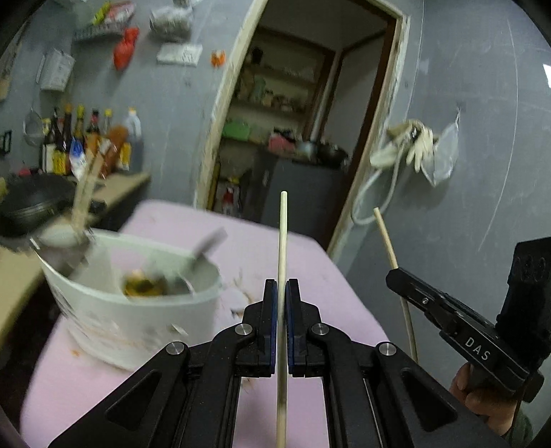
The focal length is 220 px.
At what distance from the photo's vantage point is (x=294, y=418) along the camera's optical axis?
6.31 inches

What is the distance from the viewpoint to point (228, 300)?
305 mm

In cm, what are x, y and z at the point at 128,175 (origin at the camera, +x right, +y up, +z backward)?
(-54.7, 18.5, -66.8)

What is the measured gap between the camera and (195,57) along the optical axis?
61.8cm

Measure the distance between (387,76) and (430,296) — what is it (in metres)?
1.130

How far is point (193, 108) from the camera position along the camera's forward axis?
0.714 m

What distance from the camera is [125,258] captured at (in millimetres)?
176

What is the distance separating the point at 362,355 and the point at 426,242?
0.838 metres

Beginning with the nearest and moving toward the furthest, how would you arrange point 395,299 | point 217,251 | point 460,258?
point 217,251 → point 460,258 → point 395,299

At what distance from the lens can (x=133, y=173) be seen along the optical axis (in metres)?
0.694

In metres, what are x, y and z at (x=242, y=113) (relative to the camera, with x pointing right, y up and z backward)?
(-0.322, 1.064, -1.913)

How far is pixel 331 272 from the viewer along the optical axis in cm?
45.5

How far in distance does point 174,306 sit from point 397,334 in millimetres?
922

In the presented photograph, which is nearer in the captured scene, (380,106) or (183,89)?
(183,89)

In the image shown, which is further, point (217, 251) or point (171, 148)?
point (171, 148)

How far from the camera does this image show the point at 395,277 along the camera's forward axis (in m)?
0.154

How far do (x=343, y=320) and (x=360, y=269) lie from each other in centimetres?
81.6

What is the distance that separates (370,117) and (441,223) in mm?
617

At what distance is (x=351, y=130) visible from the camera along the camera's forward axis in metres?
1.383

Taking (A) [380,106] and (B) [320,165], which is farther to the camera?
(B) [320,165]

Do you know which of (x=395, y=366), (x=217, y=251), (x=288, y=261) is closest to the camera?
(x=395, y=366)

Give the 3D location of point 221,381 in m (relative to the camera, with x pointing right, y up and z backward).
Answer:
(-0.017, -0.047, -0.052)

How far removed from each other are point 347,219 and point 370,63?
1204 millimetres
